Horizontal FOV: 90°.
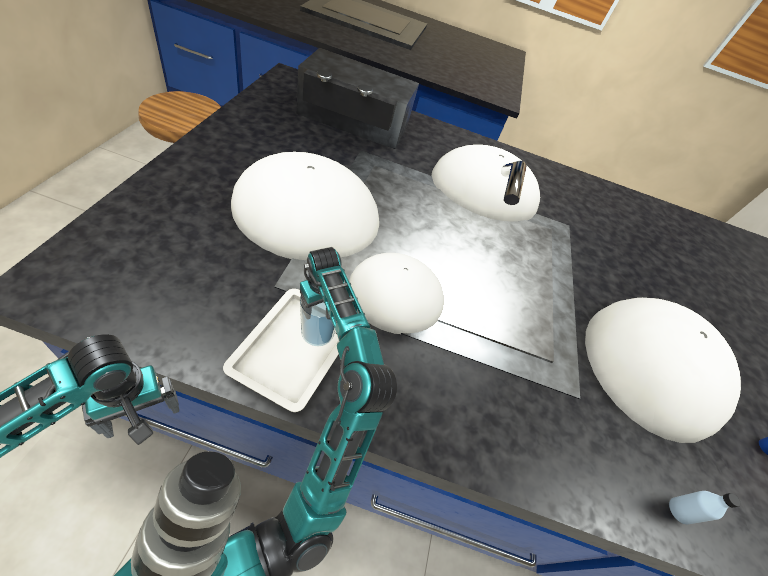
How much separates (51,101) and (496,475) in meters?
3.267

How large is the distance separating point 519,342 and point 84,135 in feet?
10.599

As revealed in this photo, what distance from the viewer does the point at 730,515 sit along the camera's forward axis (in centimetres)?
116.5

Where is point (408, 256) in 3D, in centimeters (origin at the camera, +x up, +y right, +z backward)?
(11.2, 8.7, -137.4)

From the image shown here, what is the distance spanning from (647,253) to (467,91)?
160.8 centimetres

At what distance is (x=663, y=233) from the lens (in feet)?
6.779

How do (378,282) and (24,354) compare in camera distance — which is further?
(24,354)

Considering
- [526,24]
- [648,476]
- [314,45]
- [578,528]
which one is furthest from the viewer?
[526,24]

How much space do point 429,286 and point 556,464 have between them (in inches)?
25.93

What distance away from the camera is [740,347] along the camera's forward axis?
1.639m

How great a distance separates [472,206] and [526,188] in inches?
10.39

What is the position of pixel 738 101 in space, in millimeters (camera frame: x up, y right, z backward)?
(1619, 3078, -3350)

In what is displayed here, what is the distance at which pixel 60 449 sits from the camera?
1.694 meters

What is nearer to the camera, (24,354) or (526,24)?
(24,354)

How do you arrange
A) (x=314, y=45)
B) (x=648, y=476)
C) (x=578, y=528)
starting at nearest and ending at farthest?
(x=578, y=528), (x=648, y=476), (x=314, y=45)

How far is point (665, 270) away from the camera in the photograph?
186.4 centimetres

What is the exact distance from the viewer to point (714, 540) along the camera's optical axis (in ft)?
3.636

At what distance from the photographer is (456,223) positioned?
171.1cm

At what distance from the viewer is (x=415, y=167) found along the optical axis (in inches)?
76.69

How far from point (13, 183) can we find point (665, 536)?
3625 millimetres

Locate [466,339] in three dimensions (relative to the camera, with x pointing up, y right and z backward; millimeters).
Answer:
(-180, 288, -1348)

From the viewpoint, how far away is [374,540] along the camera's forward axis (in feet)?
5.695

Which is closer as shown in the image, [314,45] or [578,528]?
[578,528]
